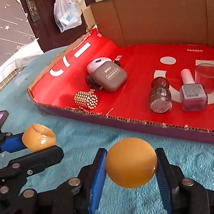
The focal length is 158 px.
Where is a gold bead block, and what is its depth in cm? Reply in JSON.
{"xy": [86, 100], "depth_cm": 23.0}
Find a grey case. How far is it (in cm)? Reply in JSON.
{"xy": [110, 77], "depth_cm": 25.4}
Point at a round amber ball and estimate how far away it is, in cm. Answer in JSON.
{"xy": [131, 164], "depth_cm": 10.2}
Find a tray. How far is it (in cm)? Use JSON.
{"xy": [181, 135], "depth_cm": 16.1}
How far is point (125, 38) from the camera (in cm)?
37.9
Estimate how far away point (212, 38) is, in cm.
29.0
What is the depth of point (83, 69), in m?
0.322
